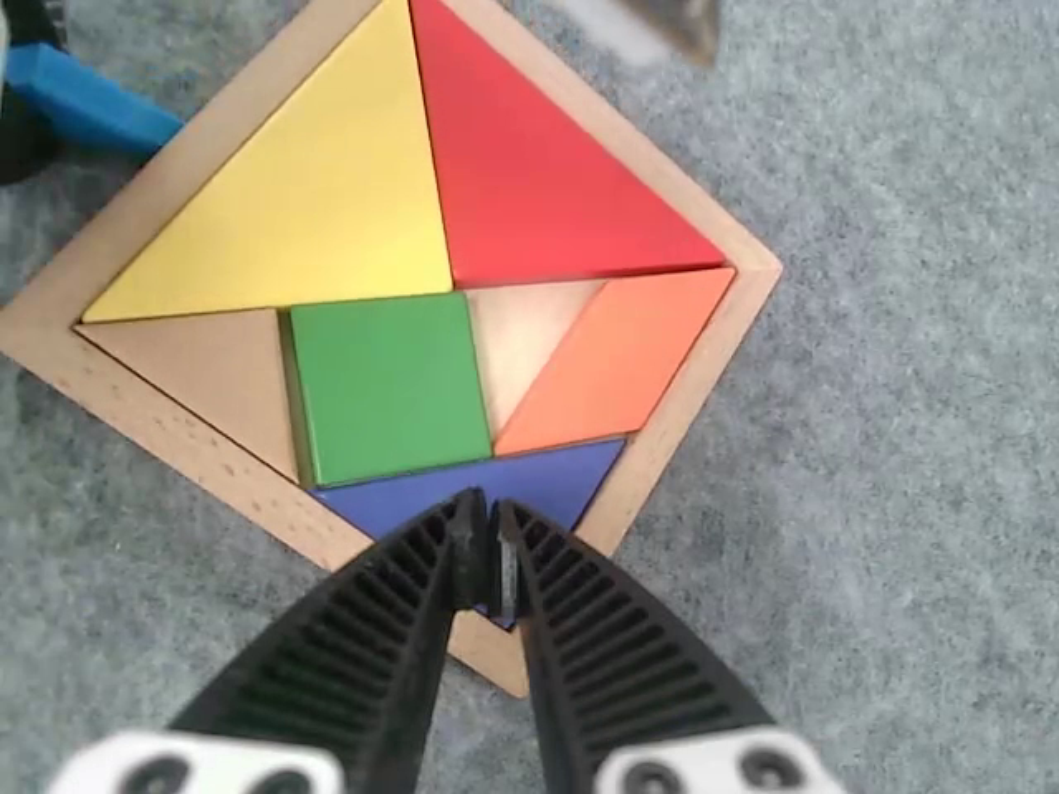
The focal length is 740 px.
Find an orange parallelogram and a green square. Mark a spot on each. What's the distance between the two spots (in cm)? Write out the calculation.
Orange parallelogram: at (613, 354), depth ~ 17.0 cm
Green square: at (389, 386), depth ~ 15.1 cm
Offset across the image ~ 4.8 cm
Depth offset = 17.0 - 15.1 = 1.9 cm
Distance = sqrt(offset across the image**2 + depth offset**2) = sqrt(4.8**2 + 1.9**2) = 5.2 cm
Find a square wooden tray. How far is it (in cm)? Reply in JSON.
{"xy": [167, 422], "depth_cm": 13.9}
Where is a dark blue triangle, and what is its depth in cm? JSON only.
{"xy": [546, 480], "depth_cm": 16.1}
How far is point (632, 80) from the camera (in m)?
0.191
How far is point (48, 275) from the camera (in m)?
0.135
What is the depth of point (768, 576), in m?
0.184
